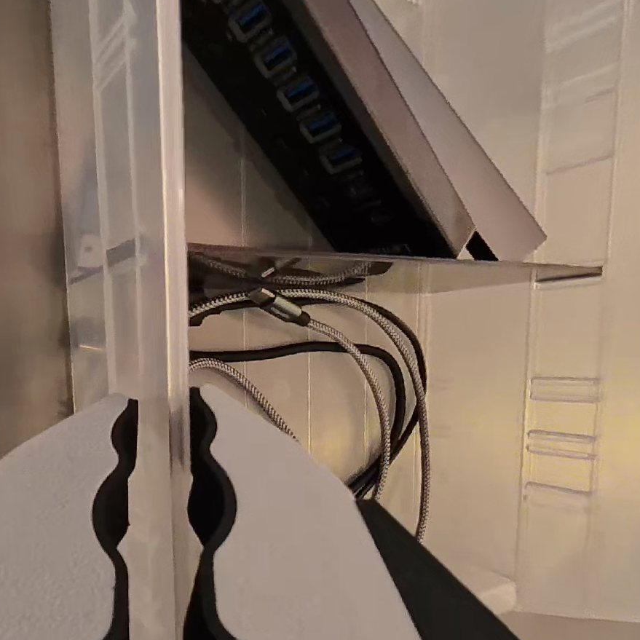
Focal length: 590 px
how far away is the spot at pixel 409,400 from the camera in this shot
[cm] -> From the look of it, the spot at pixel 409,400 is 30.8 cm from the camera.
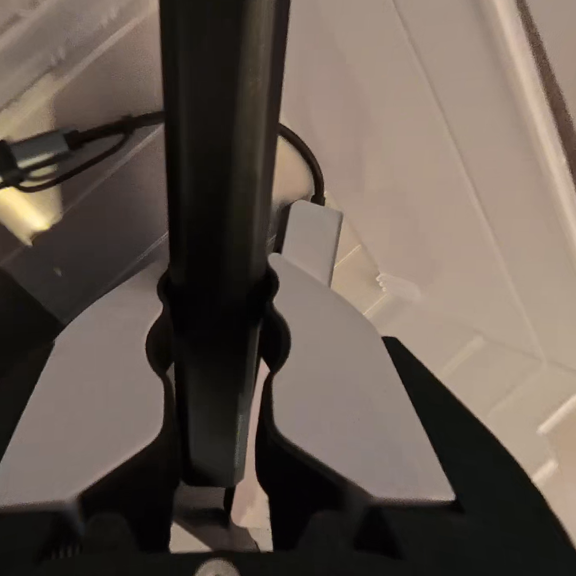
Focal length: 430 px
how far away is the spot at pixel 439,72 from the camera in this shot
[cm] -> From the look of it, the spot at pixel 439,72 is 12.8 cm from the camera.
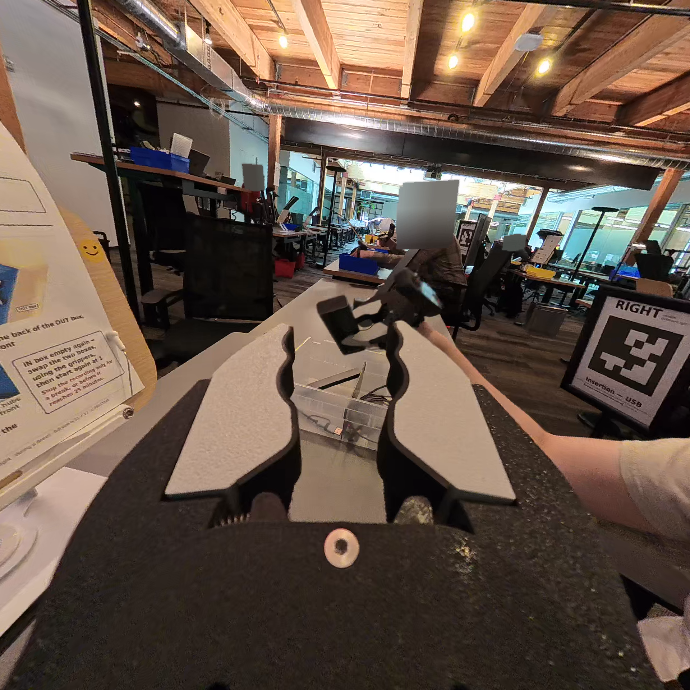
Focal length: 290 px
how far away is the spot at pixel 528,547 from the camera in this shot
[cm] -> From the look of it, the spot at pixel 528,547 is 5.3 cm from the camera.
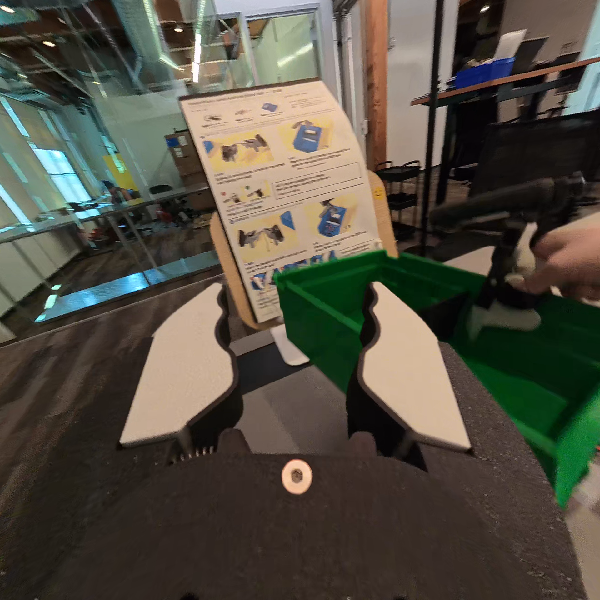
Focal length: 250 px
how far away is the spot at pixel 258,507 from the camera in this shot
[cm] -> From the look of it, the spot at pixel 258,507 is 4.5 cm from the camera.
